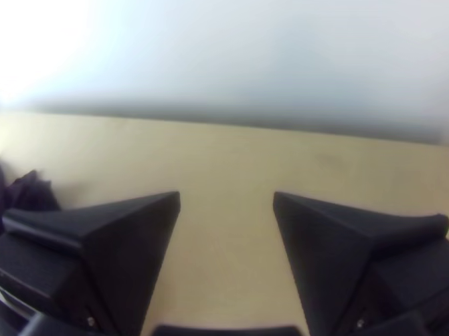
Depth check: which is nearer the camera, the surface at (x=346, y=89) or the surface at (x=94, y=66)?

the surface at (x=346, y=89)

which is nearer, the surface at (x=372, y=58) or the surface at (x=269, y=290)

the surface at (x=269, y=290)

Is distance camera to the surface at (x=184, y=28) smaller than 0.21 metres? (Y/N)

N

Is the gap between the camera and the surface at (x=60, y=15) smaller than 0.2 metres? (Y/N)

N

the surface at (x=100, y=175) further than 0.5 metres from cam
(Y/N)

N

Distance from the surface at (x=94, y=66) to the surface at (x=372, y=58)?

roughly 0.525 metres

